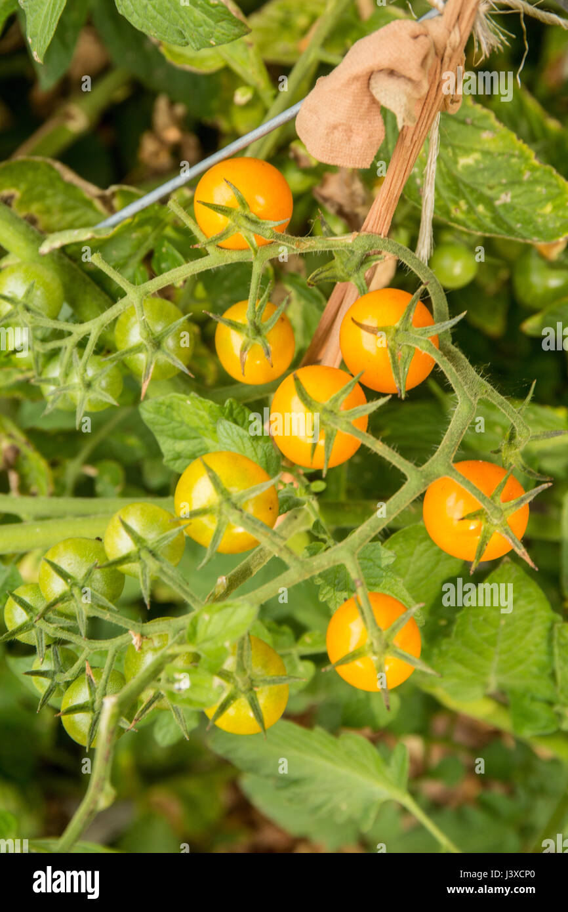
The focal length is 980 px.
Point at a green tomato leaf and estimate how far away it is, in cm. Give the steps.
Pixel: (319, 771)
Endpoints: (210, 738), (405, 796)
Apparent span = √((405 − 210)² + (796 − 738)²) = 203 px
Physical span ≈ 6.8 cm
Depth = focal length × physical span ÷ apparent span = 980 × 6.8 ÷ 203 = 32.8 cm
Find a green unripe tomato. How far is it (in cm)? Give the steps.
Pixel: (147, 657)
Endpoints: (140, 704), (164, 617)
Apparent span = √((164 − 140)² + (704 − 617)²) = 90 px
Physical span ≈ 2.2 cm
Depth = focal length × physical span ÷ apparent span = 980 × 2.2 ÷ 90 = 24.0 cm
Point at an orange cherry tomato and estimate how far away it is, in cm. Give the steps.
Pixel: (464, 503)
Endpoints: (430, 537), (517, 481)
Apparent span = √((517 − 430)² + (537 − 481)²) = 103 px
Physical span ≈ 2.5 cm
Depth = focal length × physical span ÷ apparent span = 980 × 2.5 ÷ 103 = 23.8 cm
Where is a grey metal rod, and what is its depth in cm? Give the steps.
Pixel: (210, 161)
Endpoints: (98, 227), (437, 14)
Apparent span = √((437 − 98)² + (227 − 14)²) = 400 px
Physical span ≈ 10.8 cm
Depth = focal length × physical span ÷ apparent span = 980 × 10.8 ÷ 400 = 26.5 cm
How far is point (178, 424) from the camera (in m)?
0.27
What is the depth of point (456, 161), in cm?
29.9
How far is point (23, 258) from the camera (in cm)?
28.4
